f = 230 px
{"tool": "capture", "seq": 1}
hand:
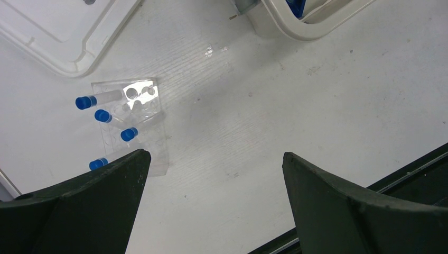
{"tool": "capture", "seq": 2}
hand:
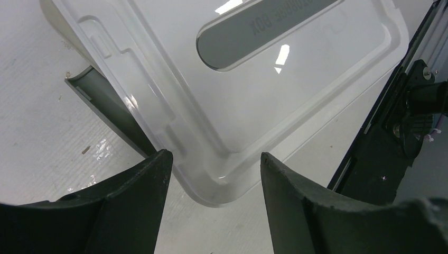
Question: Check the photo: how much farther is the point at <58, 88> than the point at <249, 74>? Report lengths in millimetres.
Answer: approx. 79 millimeters

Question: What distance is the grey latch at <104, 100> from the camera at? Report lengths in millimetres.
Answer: approx. 167 millimeters

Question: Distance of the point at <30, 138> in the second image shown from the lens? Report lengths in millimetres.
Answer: approx. 258 millimeters

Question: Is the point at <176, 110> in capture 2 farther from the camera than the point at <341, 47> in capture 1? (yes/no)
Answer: no

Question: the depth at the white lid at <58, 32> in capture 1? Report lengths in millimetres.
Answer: approx. 294 millimeters

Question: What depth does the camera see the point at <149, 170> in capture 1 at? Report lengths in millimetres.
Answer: approx. 346 millimeters

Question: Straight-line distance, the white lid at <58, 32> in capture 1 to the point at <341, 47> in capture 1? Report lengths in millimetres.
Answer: approx. 394 millimeters

